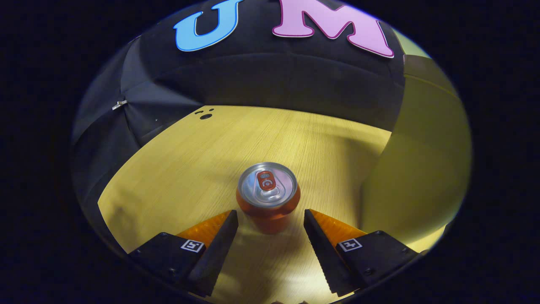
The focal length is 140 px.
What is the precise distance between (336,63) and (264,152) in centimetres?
36.5

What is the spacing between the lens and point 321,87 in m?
0.36

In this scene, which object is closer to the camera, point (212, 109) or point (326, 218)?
point (326, 218)

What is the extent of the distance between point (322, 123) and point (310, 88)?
141 millimetres

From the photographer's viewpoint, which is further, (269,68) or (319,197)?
(269,68)

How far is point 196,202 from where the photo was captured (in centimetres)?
21.2

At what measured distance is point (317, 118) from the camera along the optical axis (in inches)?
17.87

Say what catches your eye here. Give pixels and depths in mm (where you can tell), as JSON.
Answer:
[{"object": "orange aluminium pop can", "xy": [268, 198], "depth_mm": 104}, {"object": "pale green plastic garbage bin", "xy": [422, 169]}]

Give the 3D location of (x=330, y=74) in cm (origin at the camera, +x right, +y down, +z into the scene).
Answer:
(18.3, -28.3, 30.5)

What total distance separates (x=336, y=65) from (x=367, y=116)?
24.9cm

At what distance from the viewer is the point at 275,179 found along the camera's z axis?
0.12m

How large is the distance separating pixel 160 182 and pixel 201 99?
50.9 cm

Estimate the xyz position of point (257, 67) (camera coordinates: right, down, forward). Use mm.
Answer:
(-41, -333, 355)

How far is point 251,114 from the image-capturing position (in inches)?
19.24

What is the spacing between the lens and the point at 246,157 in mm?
306

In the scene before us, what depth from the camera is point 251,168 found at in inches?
4.96

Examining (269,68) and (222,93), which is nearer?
(269,68)

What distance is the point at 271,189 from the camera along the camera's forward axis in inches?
4.31
